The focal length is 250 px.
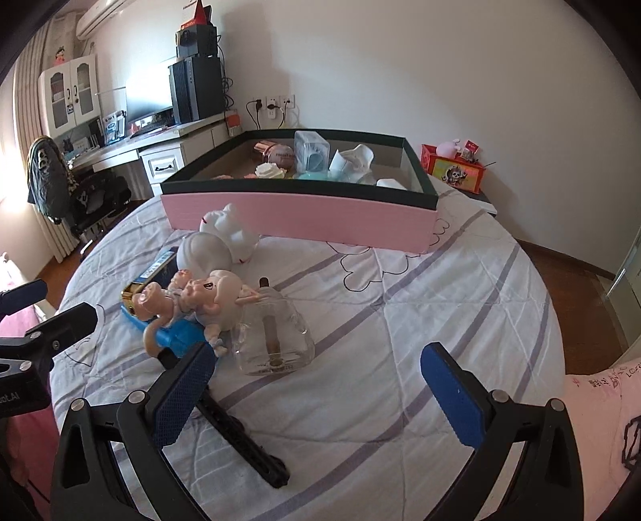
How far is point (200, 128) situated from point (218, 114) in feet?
0.587

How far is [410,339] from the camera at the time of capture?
0.148 meters

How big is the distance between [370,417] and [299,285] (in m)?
0.107

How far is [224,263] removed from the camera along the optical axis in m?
0.177

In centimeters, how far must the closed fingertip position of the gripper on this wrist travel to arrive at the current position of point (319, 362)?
1.8

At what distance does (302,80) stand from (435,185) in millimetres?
1172

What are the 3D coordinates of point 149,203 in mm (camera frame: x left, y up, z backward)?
(253, 108, -300)

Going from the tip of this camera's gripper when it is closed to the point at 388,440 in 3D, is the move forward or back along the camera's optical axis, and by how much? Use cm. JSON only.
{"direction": "back", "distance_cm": 2.7}

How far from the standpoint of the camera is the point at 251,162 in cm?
37.6

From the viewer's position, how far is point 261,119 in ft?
3.931

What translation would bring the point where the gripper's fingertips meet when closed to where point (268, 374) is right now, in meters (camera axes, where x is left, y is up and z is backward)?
(0.028, -0.021, -0.003)

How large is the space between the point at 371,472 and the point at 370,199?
0.186m

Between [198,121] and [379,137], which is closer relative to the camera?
[379,137]

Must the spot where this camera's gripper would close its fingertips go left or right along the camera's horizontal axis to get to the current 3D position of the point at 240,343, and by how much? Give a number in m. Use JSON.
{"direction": "left", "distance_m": 0.046}

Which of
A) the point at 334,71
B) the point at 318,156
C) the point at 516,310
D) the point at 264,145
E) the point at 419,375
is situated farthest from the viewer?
the point at 334,71

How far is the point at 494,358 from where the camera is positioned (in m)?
0.128

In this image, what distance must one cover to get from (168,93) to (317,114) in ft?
3.076

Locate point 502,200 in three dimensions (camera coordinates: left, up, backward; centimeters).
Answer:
(-121.3, 47.8, -121.1)

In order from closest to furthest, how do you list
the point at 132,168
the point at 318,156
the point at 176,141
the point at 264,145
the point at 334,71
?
the point at 318,156
the point at 264,145
the point at 176,141
the point at 334,71
the point at 132,168

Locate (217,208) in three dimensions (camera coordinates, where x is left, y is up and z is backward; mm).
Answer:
(95, 64, -220)

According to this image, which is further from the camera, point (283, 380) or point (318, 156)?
point (318, 156)

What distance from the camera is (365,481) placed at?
8.6cm

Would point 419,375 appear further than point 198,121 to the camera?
No

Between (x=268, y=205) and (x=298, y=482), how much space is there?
8.05 inches

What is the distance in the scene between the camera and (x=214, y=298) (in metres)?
0.134

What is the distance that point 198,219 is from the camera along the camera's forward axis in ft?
0.768

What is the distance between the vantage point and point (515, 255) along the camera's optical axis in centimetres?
20.8
